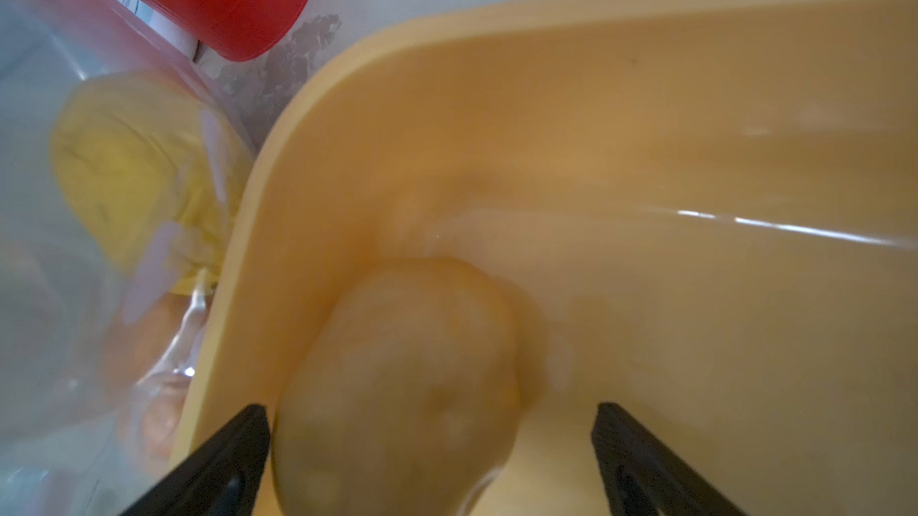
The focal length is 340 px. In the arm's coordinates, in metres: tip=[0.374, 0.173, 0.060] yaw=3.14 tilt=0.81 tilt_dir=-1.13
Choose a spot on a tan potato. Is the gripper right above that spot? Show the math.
Tan potato: pixel (394, 443)
Spot straight below the gripper: (433, 430)
Offset right in the image ≈ -0.008 m
Offset up in the image ≈ -0.002 m
Image right, in the arm's axes = (cos(yaw), sin(yaw)) = (cos(3.14), sin(3.14)) = (-1.000, 0.002)
Image up, in the arm's axes = (-sin(yaw), cos(yaw)) = (-0.002, -1.000)
Move = offset right × image right + offset up × image up = -0.008 × (-1.000, 0.002) + (-0.002) × (-0.002, -1.000) = (0.008, 0.002) m
Target = tip + move = (0.374, 0.173) + (0.008, 0.002) = (0.382, 0.175) m
Length of the move = √(0.008² + 0.002²) = 0.008 m
Lined up (within 0.02 m)? 0.008 < 0.02, so yes
